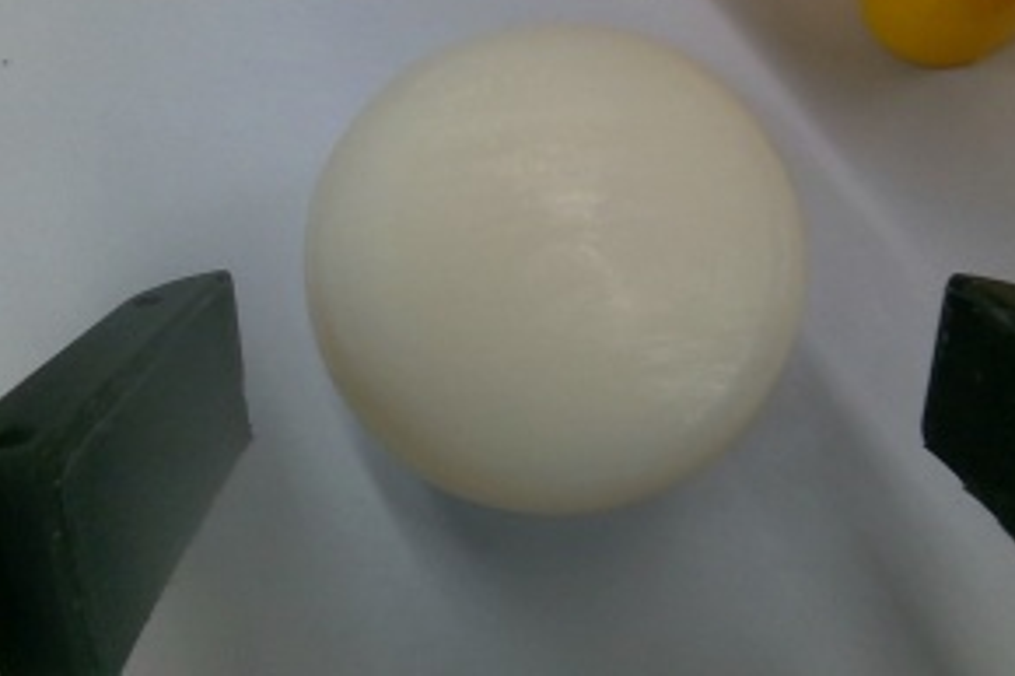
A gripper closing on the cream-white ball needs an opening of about six centimetres.
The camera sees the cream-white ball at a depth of nine centimetres.
